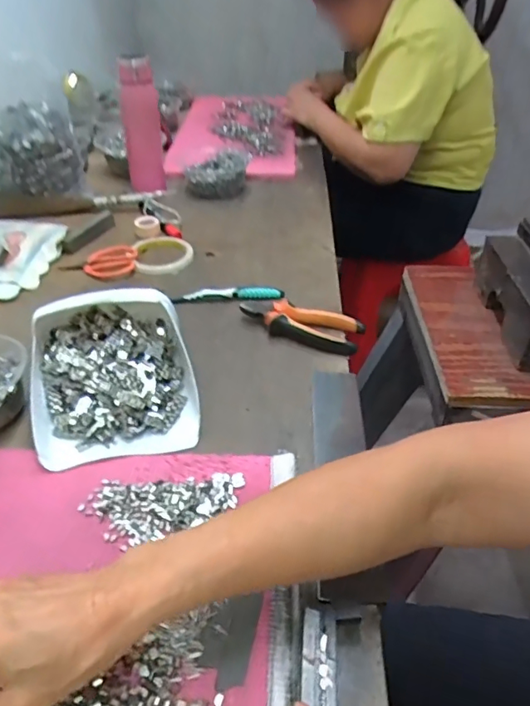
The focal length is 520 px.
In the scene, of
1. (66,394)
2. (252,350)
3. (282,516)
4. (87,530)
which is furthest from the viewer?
(252,350)

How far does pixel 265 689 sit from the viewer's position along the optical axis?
1.083 feet

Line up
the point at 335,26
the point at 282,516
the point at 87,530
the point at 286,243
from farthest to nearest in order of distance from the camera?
1. the point at 335,26
2. the point at 286,243
3. the point at 87,530
4. the point at 282,516

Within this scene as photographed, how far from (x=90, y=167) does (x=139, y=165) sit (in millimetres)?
178

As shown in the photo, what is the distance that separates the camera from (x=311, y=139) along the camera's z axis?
4.053 ft

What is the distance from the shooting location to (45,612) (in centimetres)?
28.7

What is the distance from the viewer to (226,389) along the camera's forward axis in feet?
1.798

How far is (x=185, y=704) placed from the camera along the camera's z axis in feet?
1.054

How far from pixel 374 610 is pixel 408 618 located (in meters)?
0.153

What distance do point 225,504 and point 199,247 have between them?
463 millimetres

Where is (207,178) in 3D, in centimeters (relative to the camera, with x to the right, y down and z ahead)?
(-10.5, -31.7, 93.9)

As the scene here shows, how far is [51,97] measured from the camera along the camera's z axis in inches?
33.25

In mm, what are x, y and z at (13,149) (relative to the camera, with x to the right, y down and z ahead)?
(-400, -324, 824)

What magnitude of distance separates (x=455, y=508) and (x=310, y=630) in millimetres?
124

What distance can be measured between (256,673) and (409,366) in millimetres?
699

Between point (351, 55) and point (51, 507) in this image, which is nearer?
point (51, 507)

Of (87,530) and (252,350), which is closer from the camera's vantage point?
(87,530)

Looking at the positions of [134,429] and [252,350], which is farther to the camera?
[252,350]

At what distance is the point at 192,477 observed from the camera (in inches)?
17.85

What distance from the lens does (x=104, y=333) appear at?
54.5 cm

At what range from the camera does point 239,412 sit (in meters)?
0.531

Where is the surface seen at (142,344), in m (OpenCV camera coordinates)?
(-0.130, -0.009, 0.549)

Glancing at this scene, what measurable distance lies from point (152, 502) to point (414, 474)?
221 mm
